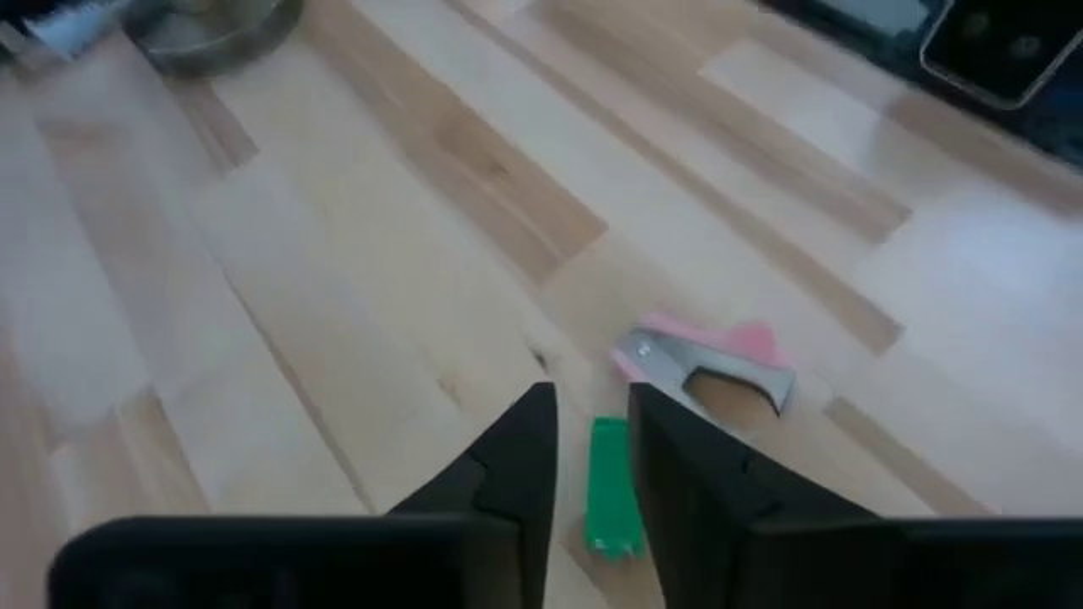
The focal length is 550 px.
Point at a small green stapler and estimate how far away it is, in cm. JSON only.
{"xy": [611, 491], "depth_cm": 15.6}
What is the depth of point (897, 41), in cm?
24.4
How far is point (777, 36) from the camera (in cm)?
25.8
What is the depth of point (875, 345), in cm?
18.5
